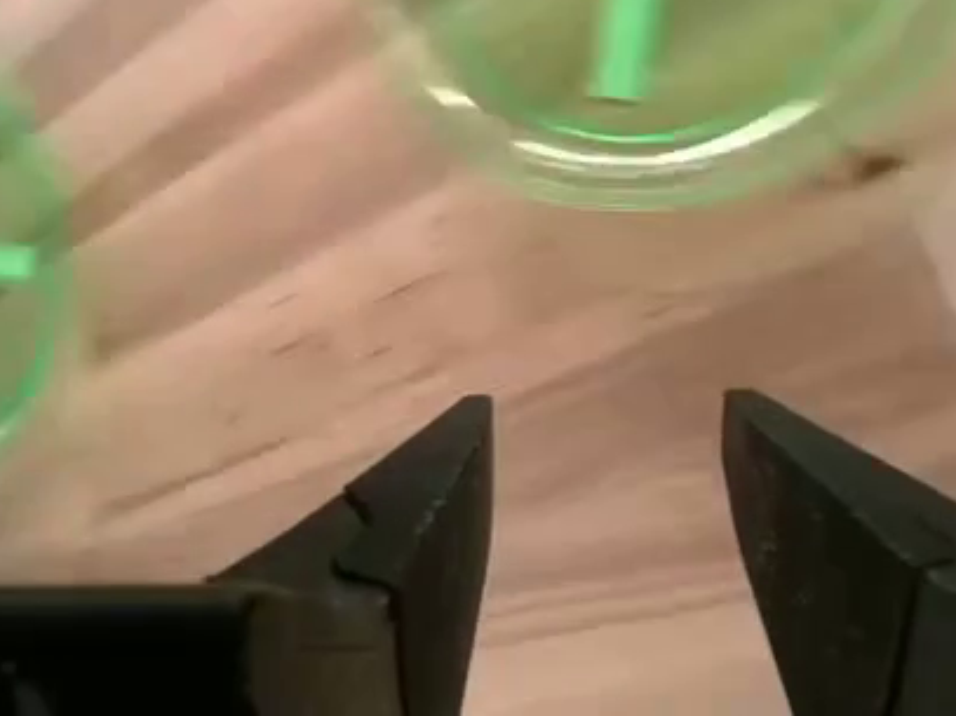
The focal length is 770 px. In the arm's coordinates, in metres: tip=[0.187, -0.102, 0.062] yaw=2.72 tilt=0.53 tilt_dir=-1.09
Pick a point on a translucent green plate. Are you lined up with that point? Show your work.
Translucent green plate: pixel (672, 22)
Going straight down, the gripper lands at: (719, 365)
Offset right in the picture ≈ -0.012 m
Offset up in the picture ≈ 0.080 m
Picture right, in the arm's axes = (cos(yaw), sin(yaw)) = (cos(2.72), sin(2.72)) = (-0.912, 0.409)
Picture up, in the arm's axes = (-sin(yaw), cos(yaw)) = (-0.409, -0.912)
Move = offset right · picture right + offset up · picture up = -0.012 · (-0.912, 0.409) + 0.080 · (-0.409, -0.912) = (-0.022, -0.078) m
New position = tip + move = (0.187, -0.102) + (-0.022, -0.078) = (0.165, -0.180) m
Distance to move = √((-0.022)² + (-0.078)²) = 0.081 m
Lined up (within 0.02 m)? 0.081 ≥ 0.02, so no
